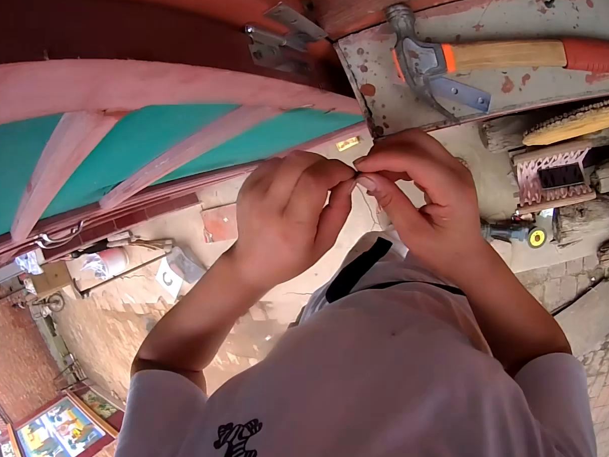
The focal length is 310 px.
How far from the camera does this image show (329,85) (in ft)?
0.993

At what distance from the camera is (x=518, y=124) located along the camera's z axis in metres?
0.892

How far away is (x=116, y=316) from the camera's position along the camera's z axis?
427.0 centimetres

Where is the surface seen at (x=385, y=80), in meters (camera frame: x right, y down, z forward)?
(0.079, -0.139, 0.260)

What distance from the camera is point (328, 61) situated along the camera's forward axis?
0.296 m

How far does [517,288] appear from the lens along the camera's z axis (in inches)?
9.68

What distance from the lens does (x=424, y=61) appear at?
0.691ft

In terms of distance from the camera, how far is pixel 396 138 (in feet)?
0.673

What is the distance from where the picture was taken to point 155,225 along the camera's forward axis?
7.063 feet

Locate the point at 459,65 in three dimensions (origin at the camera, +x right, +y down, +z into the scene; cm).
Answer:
(13.0, -13.2, 20.3)

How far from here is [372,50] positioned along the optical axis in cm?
25.4
